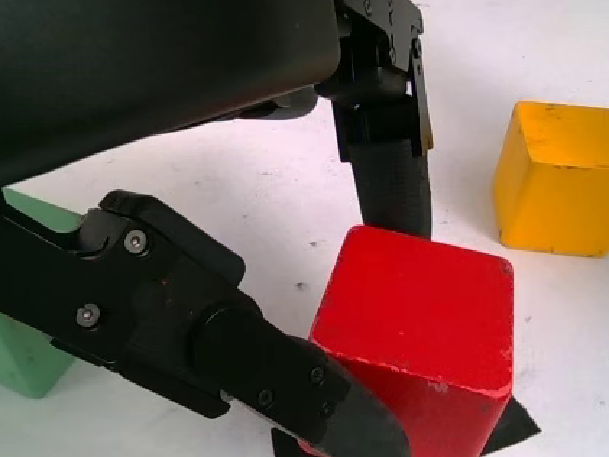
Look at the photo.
Question: the camera and the point at [583, 368] less than 0.4 meters apart?
Answer: Yep.

Question: the camera and the point at [52, 266] less than 0.05 meters apart?
Answer: Nope.

Question: the camera and the point at [444, 35] less than 0.8 meters apart?
Answer: Yep.

